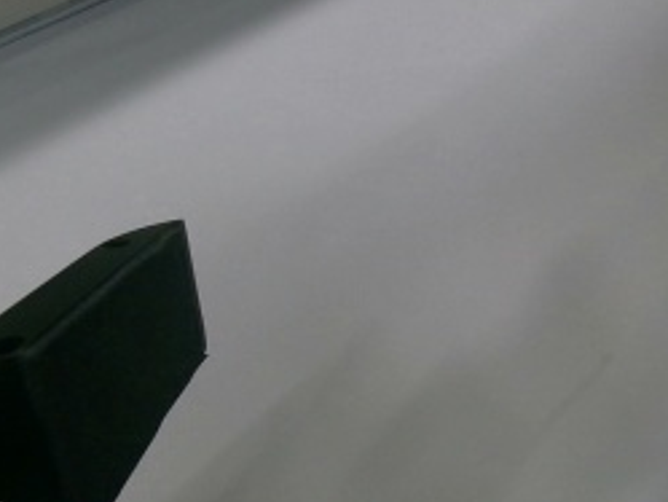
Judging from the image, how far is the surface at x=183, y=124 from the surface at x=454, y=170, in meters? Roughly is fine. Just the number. 0.08
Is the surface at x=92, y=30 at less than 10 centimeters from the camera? No.
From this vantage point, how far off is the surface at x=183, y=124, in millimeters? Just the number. 179
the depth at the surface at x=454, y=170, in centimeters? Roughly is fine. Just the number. 16
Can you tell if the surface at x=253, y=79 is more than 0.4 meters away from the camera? No.
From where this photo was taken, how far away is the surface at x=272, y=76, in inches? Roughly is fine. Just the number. 7
